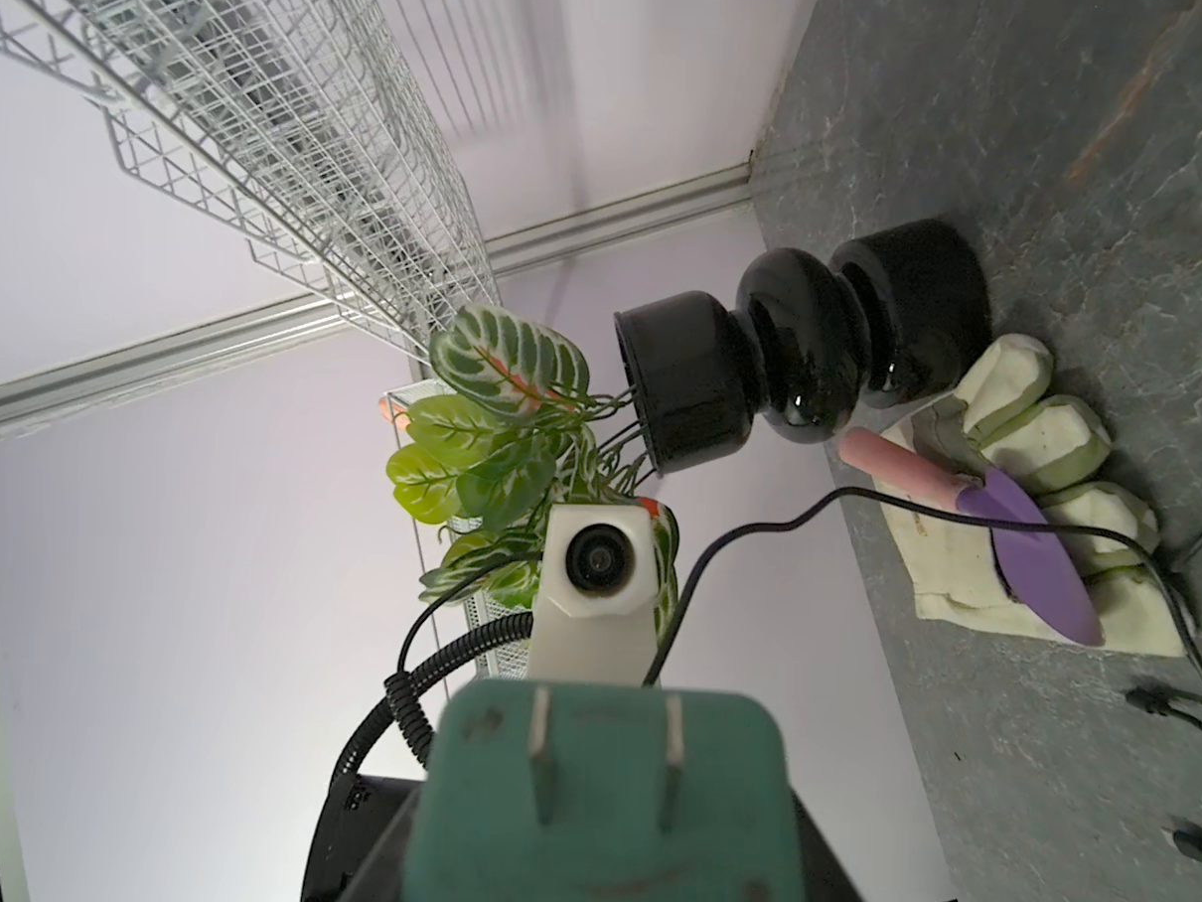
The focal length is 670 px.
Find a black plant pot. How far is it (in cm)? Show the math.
Position in the image: (873, 326)
Edge pixels: (632, 385), (987, 298)
Size in pixels = sqrt((987 - 632)^2 + (385 - 298)^2) = 366 px
Physical size: about 18.3 cm
Depth = focal length * physical size / size in pixels = 670 * 18.3 / 366 = 33.5 cm
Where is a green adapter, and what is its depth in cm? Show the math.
Position in the image: (601, 884)
Edge pixels: (408, 846), (801, 875)
Size in pixels = sqrt((801 - 408)^2 + (875 - 846)^2) = 394 px
Physical size: about 3.9 cm
Depth = focal length * physical size / size in pixels = 670 * 3.9 / 394 = 6.6 cm
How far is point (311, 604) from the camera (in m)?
0.741
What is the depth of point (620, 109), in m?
0.568
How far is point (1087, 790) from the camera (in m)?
0.363
